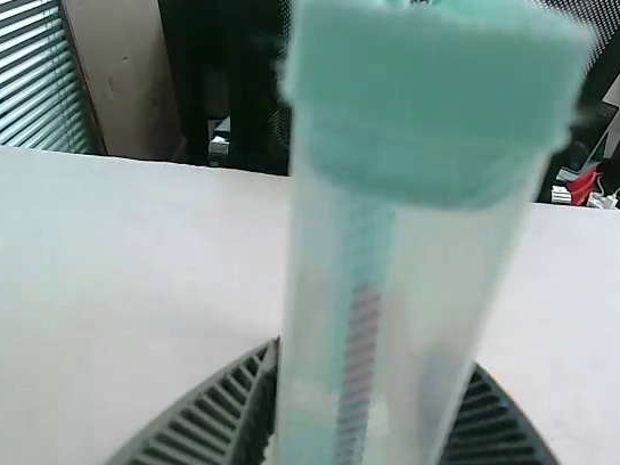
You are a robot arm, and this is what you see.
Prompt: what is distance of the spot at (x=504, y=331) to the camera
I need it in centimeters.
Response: Depth: 33 centimeters.

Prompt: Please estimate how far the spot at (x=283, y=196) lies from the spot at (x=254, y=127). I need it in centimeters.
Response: My estimate is 26 centimeters.

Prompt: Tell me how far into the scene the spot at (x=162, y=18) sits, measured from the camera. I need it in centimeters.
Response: The camera is 133 centimeters from the spot at (x=162, y=18).

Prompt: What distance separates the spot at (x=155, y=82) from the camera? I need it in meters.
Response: About 1.24 meters.

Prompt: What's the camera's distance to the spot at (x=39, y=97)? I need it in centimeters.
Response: 88 centimeters, roughly.

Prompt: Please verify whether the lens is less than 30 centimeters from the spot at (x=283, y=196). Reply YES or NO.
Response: NO

